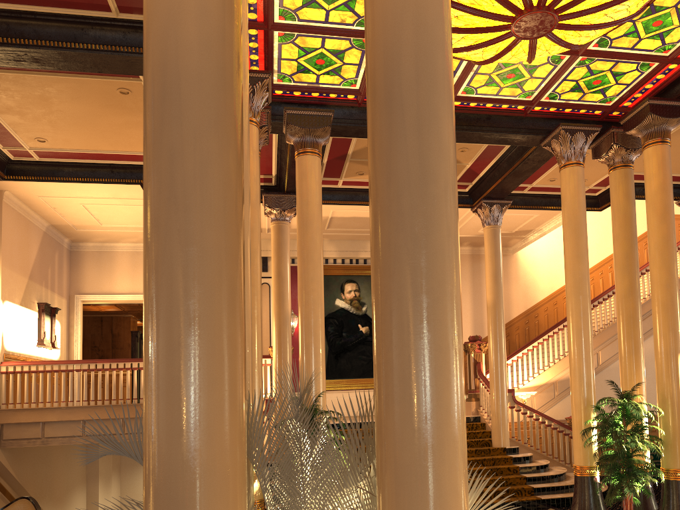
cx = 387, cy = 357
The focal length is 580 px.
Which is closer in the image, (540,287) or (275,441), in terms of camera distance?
(275,441)

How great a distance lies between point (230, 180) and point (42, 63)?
240 inches

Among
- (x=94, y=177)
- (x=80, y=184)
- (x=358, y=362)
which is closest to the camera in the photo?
(x=94, y=177)

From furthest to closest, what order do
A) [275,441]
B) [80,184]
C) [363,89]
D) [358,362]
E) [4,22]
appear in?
1. [358,362]
2. [80,184]
3. [363,89]
4. [4,22]
5. [275,441]

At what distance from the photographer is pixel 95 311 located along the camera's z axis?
16585mm

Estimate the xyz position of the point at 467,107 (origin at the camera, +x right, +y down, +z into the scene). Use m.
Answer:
(1.14, -3.63, 8.40)

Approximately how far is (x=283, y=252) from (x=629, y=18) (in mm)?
6696

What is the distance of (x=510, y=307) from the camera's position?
17183mm

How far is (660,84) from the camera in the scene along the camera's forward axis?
26.1 ft

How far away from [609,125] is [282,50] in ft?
16.9

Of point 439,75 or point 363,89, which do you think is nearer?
point 439,75

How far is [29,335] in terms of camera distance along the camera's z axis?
40.4 ft

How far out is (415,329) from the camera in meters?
2.08

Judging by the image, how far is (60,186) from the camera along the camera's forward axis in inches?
437

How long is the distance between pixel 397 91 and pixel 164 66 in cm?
82

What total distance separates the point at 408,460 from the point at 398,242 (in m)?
0.79

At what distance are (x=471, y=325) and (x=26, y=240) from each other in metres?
11.3

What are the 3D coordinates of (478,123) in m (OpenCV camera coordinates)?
(1.33, -3.47, 8.55)

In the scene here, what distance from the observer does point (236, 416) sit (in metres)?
2.01

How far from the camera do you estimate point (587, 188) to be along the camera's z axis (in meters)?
12.0

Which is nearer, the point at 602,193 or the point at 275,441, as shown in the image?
the point at 275,441

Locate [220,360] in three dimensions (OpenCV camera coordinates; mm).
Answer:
(-560, 10, 1963)

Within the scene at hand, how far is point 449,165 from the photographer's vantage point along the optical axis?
2183 mm
